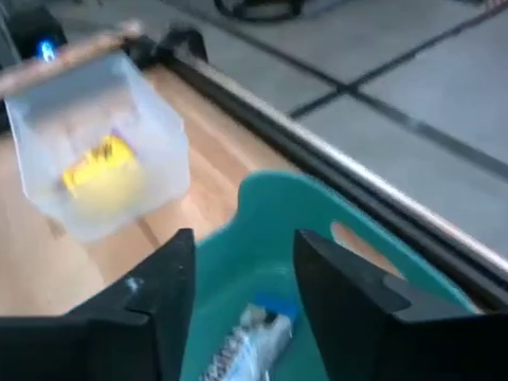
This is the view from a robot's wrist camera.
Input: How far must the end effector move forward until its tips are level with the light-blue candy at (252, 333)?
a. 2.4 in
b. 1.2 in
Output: a. 2.4 in
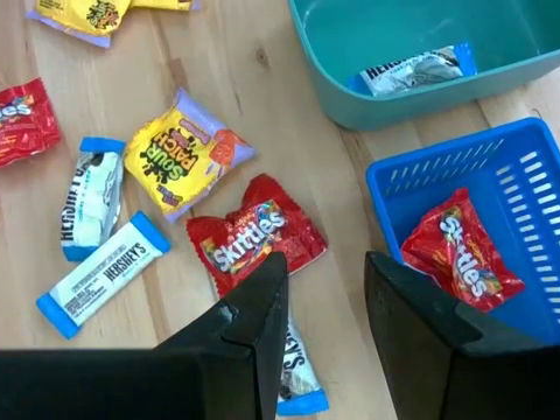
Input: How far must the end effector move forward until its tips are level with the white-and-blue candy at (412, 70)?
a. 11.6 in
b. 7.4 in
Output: b. 7.4 in
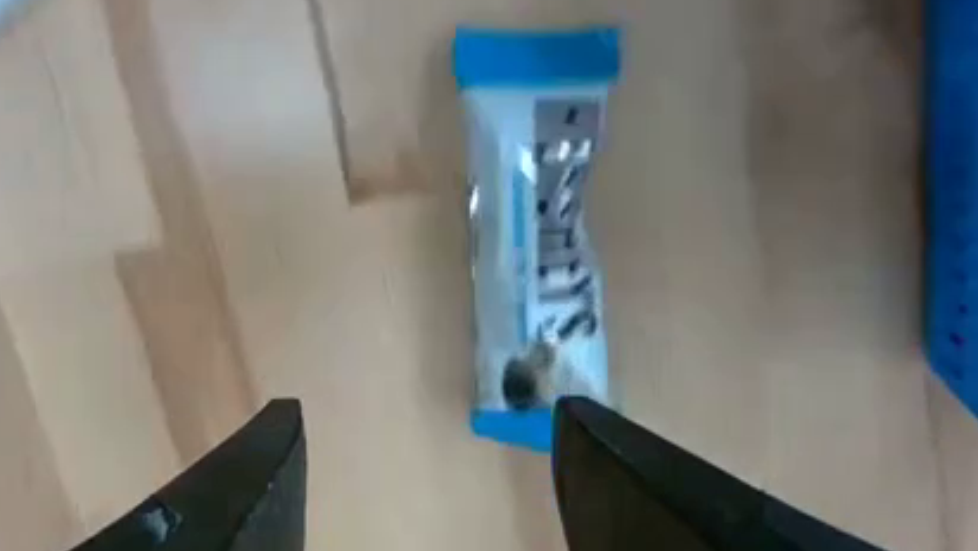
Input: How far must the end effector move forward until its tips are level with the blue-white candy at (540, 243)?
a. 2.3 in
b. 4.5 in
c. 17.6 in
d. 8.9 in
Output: a. 2.3 in
